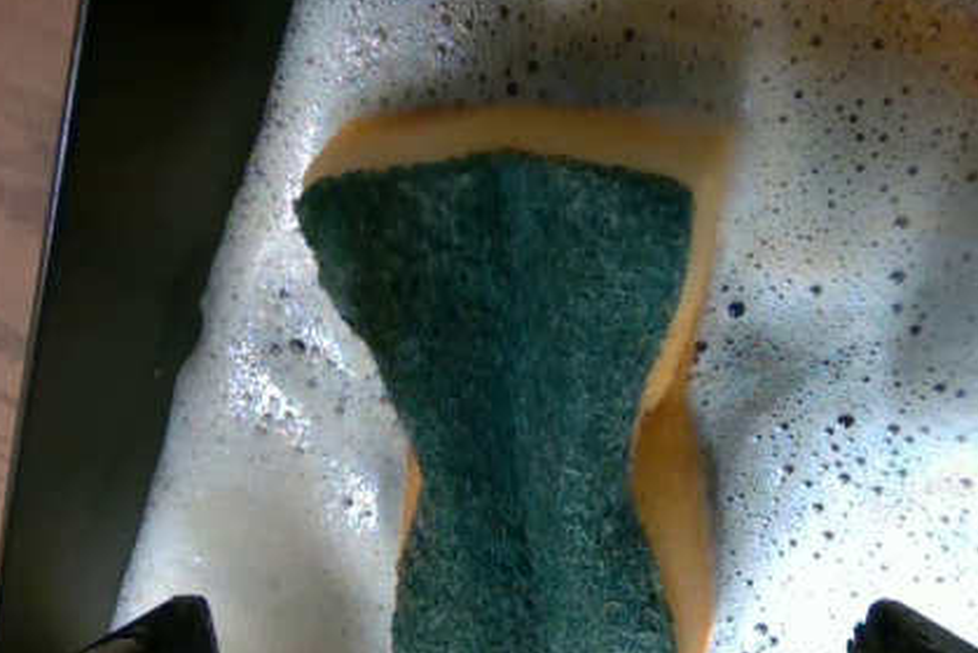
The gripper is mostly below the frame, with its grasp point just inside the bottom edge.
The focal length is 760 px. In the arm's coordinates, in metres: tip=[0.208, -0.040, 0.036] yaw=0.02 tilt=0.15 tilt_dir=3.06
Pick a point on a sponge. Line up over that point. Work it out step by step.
Sponge: at (529, 417)
Where the gripper would land: (542, 559)
Offset right in the picture ≈ -0.002 m
Offset up in the picture ≈ 0.023 m
Picture right, in the arm's axes = (cos(yaw), sin(yaw)) = (cos(0.02), sin(0.02)) = (1.000, 0.020)
Picture up, in the arm's axes = (-sin(yaw), cos(yaw)) = (-0.020, 1.000)
Move = offset right · picture right + offset up · picture up = -0.002 · (1.000, 0.020) + 0.023 · (-0.020, 1.000) = (-0.002, 0.023) m
New position = tip + move = (0.208, -0.040) + (-0.002, 0.023) = (0.206, -0.017) m
Length of the move = √((-0.002)² + 0.023²) = 0.023 m
Lined up already (within 0.02 m)? 0.023 ≥ 0.02, so no
